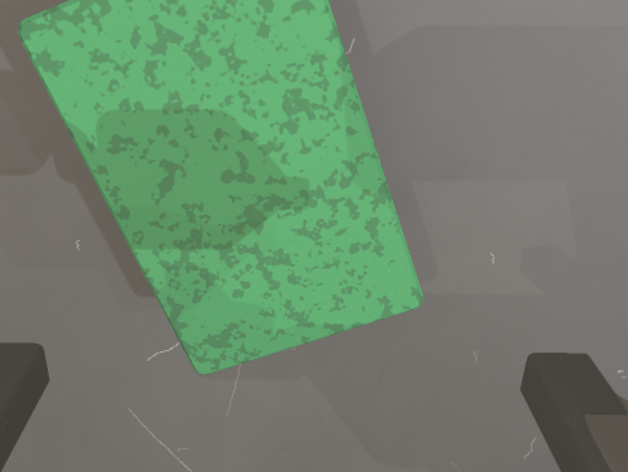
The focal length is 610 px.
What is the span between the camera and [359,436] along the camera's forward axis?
9.27 inches

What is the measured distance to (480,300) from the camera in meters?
0.213

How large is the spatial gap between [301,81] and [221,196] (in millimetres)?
33

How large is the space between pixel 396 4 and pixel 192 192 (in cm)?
7.8

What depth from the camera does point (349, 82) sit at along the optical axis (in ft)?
0.450

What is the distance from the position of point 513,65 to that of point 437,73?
22mm

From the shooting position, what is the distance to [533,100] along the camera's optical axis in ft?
0.604

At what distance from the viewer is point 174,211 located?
14.7 centimetres

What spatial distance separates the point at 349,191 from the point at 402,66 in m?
0.050

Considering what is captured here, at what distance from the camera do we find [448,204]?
0.197 meters

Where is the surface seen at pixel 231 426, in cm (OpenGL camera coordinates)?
(-3.1, -7.1, -23.0)

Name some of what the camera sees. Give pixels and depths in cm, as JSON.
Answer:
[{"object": "sponge", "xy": [231, 143], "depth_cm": 14.1}]

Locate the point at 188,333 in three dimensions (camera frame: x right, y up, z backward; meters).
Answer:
(-0.033, -0.026, -0.163)

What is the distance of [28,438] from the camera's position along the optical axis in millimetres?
226

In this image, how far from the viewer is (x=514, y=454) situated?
244 mm
